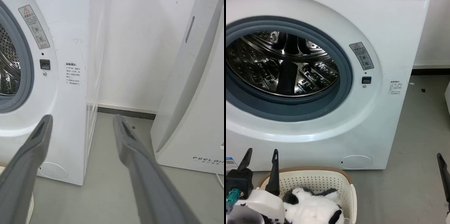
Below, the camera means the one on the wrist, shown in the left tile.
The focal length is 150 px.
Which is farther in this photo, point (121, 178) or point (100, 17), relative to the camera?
point (121, 178)

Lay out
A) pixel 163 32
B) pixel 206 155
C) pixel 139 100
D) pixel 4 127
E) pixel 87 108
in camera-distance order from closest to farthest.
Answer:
pixel 87 108
pixel 4 127
pixel 206 155
pixel 163 32
pixel 139 100

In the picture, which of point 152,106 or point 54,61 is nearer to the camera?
point 54,61

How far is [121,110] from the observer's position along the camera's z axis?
982 millimetres

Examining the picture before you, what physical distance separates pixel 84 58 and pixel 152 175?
26.3 cm

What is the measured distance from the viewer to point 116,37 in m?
0.756

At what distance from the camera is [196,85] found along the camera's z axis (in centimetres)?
52.7

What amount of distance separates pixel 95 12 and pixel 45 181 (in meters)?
0.601

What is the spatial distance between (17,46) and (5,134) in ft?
0.977

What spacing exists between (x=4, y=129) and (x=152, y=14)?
75.9 cm

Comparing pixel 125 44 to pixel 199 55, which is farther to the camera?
pixel 125 44

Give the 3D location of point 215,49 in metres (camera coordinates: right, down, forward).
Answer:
(0.258, -0.159, 0.434)

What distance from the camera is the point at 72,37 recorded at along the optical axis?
26.8 centimetres

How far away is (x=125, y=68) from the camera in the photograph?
0.840 metres

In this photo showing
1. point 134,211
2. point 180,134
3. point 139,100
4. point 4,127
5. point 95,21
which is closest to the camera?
point 95,21

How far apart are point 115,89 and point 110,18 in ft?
1.188

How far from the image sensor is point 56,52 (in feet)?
0.929

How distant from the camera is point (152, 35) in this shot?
74.9 cm

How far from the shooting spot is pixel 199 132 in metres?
0.583

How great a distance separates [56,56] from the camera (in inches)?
11.36

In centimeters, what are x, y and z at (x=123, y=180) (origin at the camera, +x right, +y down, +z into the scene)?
(4.6, 28.1, 65.1)

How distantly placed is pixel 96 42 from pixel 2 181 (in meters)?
0.399

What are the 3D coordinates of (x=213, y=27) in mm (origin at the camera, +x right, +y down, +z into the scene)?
(255, -215, 431)
